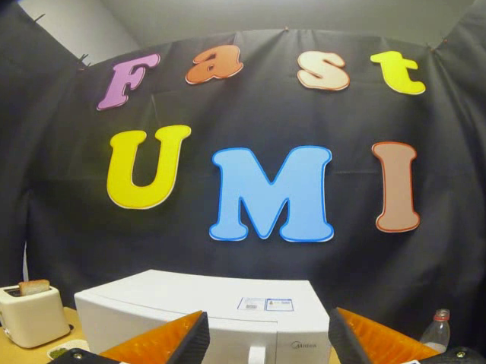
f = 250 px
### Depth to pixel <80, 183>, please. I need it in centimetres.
Roughly 75.6 centimetres.

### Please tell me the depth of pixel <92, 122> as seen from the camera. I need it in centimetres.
Roughly 83.9 centimetres.

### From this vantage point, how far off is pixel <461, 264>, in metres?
Roughly 0.461 metres.

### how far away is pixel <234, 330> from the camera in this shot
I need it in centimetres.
Roughly 23.5 centimetres.

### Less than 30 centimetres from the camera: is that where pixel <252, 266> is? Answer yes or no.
No.

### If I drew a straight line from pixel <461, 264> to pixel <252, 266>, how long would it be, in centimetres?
Roughly 61.9 centimetres.

